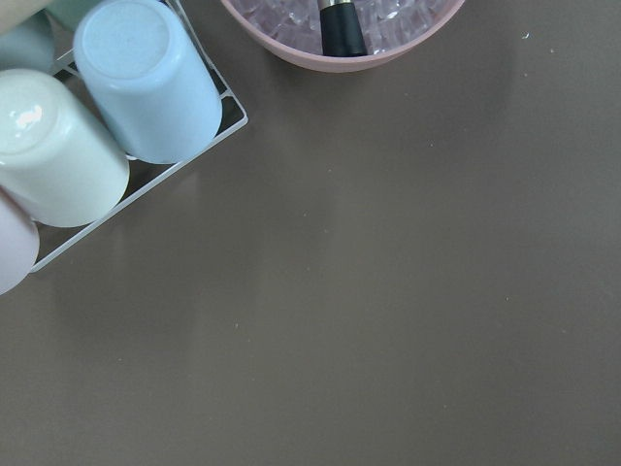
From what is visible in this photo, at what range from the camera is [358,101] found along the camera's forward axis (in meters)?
0.39

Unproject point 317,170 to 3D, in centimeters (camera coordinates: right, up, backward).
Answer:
(0.6, 5.5, -38.4)

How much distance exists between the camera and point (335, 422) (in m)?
0.38

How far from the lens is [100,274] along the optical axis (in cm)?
37.7

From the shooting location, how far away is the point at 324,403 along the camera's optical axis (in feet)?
1.26

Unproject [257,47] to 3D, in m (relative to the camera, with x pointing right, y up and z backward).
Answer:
(-0.045, 0.160, -0.382)

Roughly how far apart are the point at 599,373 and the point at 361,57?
335 mm

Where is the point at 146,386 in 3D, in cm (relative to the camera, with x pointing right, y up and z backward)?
(-13.8, -12.7, -37.8)

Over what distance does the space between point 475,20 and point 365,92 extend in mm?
115

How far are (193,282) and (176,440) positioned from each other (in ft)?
0.44

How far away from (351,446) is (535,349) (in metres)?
0.18

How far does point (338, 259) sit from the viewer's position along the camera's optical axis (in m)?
0.38

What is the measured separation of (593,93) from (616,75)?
0.03 m

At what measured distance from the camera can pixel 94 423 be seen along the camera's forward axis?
1.235 ft

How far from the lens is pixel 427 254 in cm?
38.7

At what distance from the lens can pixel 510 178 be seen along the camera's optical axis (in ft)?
1.28

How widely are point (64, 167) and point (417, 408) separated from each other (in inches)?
12.73

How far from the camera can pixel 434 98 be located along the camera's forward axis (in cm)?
38.7
